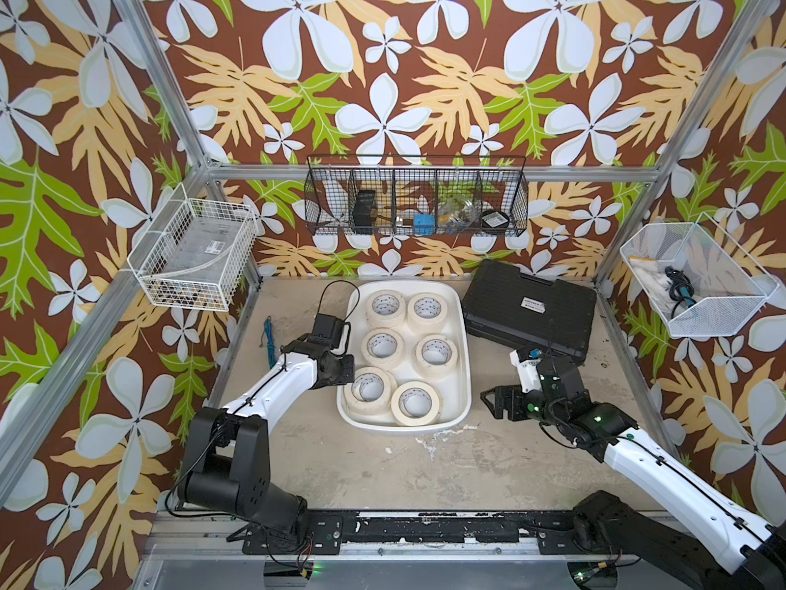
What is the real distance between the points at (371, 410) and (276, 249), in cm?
65.0
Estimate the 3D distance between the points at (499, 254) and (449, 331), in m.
0.336
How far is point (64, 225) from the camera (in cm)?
57.2
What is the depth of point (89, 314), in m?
0.610
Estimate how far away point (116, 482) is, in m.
0.668
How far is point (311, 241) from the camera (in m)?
1.159
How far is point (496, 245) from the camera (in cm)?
117.4
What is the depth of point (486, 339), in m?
1.065
